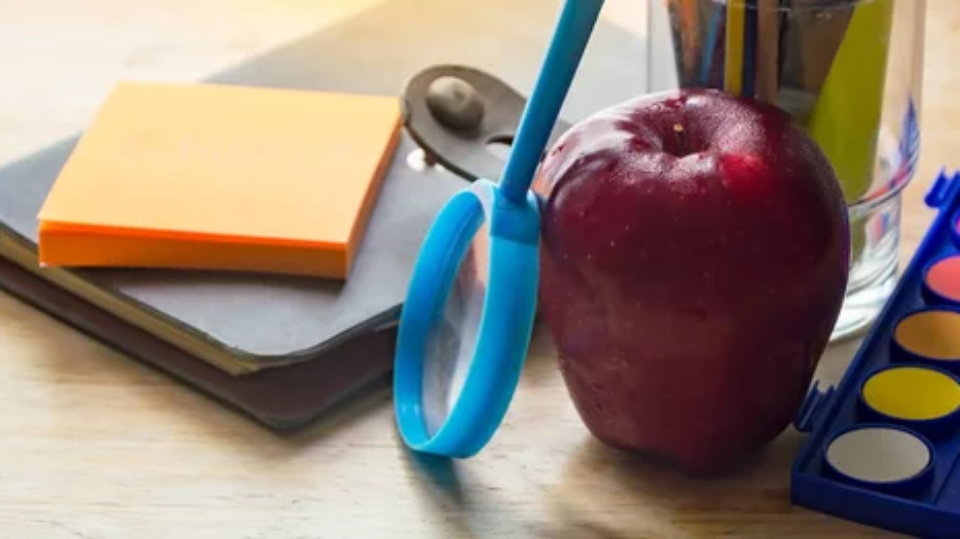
Operator: Say the depth of the pencil holder.
Robot: 0.626m
Operator: Between pixel (48,114) and the magnifying glass lens, which is nearer the lens?
Robot: the magnifying glass lens
Operator: distance camera the paint pan seen at (880,459)
Robot: 0.592m
Operator: Work out how far the red apple is from the camera's viewpoint.
Robot: 0.576m
Operator: What is the depth value of pixel (800,162)?
Robot: 0.589m
